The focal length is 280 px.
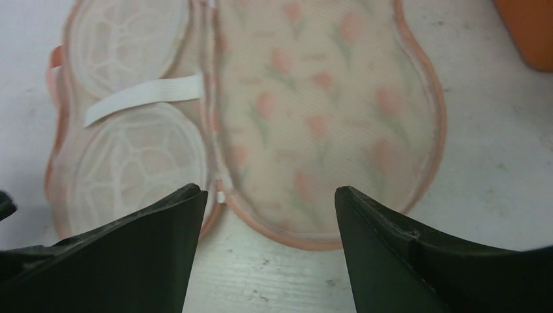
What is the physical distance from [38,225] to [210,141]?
223 mm

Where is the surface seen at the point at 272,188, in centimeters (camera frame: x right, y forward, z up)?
(-0.2, 24.8, -2.8)

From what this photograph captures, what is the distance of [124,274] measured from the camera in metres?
0.072

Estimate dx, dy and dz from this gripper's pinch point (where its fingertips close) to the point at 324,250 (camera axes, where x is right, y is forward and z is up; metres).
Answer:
(0.043, 0.079, -0.058)

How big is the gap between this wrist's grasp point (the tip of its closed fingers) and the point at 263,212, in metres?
0.101

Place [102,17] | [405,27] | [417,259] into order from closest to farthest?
[417,259]
[405,27]
[102,17]

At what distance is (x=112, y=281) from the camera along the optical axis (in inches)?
2.61

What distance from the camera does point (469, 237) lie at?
203 millimetres

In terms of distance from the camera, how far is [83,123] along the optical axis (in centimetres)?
31.8

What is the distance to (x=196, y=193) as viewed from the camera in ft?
0.446

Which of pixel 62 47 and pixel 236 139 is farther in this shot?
pixel 62 47

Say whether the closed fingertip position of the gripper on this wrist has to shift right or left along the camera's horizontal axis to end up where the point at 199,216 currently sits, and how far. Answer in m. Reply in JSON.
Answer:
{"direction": "left", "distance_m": 0.035}

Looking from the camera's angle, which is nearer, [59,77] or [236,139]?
[236,139]

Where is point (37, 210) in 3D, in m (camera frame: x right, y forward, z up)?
(-0.265, 0.312, -0.061)

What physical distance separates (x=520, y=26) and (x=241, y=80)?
0.219 m

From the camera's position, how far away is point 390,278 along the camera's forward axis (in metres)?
0.082

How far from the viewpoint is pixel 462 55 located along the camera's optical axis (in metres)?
0.226

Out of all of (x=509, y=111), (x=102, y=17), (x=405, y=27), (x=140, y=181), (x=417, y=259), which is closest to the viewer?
(x=417, y=259)

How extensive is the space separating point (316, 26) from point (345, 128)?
0.103 meters

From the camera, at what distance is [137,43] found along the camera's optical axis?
319 mm

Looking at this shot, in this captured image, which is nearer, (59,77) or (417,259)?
(417,259)

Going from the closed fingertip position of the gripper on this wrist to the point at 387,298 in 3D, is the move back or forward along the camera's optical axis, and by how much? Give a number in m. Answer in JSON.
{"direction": "back", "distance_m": 0.065}

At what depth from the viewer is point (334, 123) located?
0.244m

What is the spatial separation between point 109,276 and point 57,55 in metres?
0.397

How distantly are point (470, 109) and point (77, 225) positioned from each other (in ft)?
1.262

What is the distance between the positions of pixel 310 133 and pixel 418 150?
87 millimetres

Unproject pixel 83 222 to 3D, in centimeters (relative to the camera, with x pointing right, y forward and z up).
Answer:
(-20.1, 29.4, -7.0)
